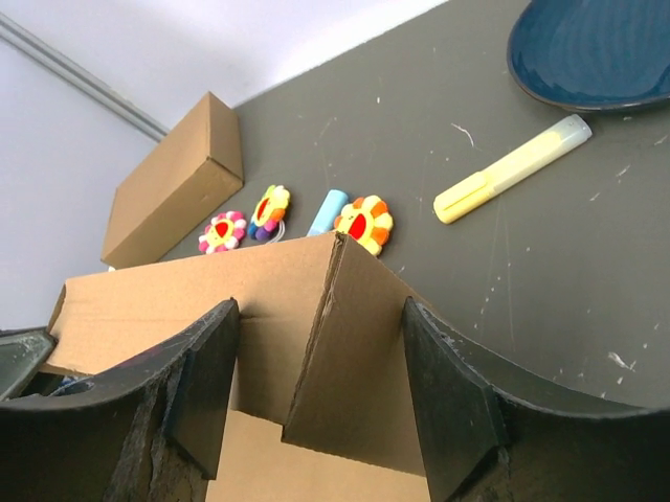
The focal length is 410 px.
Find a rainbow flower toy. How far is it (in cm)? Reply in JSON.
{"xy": [222, 235], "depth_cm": 51.1}
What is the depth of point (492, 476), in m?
0.07
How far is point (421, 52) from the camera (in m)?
0.45
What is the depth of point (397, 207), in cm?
37.0
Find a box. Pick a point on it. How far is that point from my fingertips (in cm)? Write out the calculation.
Where the fingertips would meet: at (324, 310), depth: about 14.9 cm
Box: at (192, 173), depth: about 54.3 cm
Ahead = object depth - fingertip depth = 54.3 - 14.9 = 39.4 cm
Right of the fingertips: about -18.6 cm
Down from the fingertips: about -12.9 cm
Distance = sqrt(ahead^2 + right^2 + down^2) = sqrt(39.4^2 + (-18.6)^2 + (-12.9)^2) = 45.4 cm
